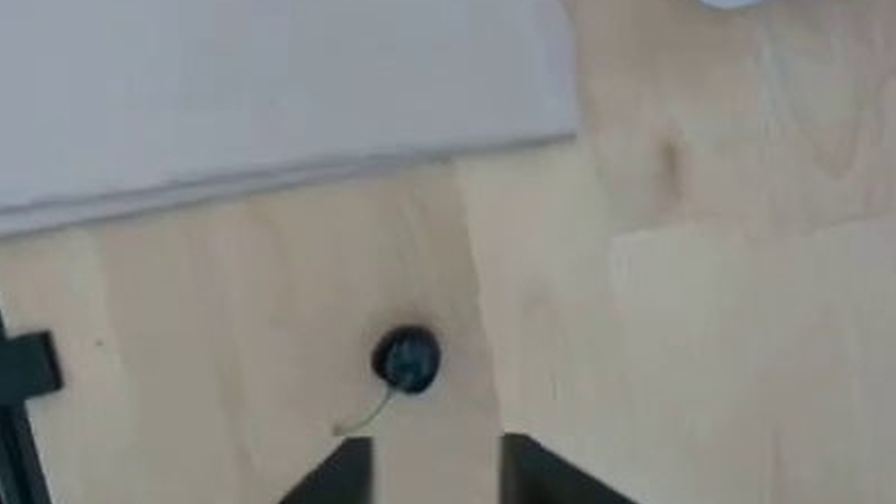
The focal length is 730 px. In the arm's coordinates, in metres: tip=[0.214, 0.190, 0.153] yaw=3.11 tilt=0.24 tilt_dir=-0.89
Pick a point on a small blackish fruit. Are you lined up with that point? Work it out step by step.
Small blackish fruit: at (410, 360)
Spot straight below the gripper: (465, 316)
Gap right in the image ≈ -0.019 m
Gap up in the image ≈ -0.015 m
Image right, in the arm's axes = (cos(yaw), sin(yaw)) = (cos(3.11), sin(3.11)) = (-1.000, 0.032)
Image up, in the arm's axes = (-sin(yaw), cos(yaw)) = (-0.032, -1.000)
Move = gap right × image right + gap up × image up = -0.019 × (-1.000, 0.032) + (-0.015) × (-0.032, -1.000) = (0.019, 0.014) m
Goal = tip + move = (0.214, 0.190) + (0.019, 0.014) = (0.233, 0.204) m
Length of the move = √(0.019² + 0.014²) = 0.024 m
Lined up (within 0.02 m)? 0.024 ≥ 0.02, so no
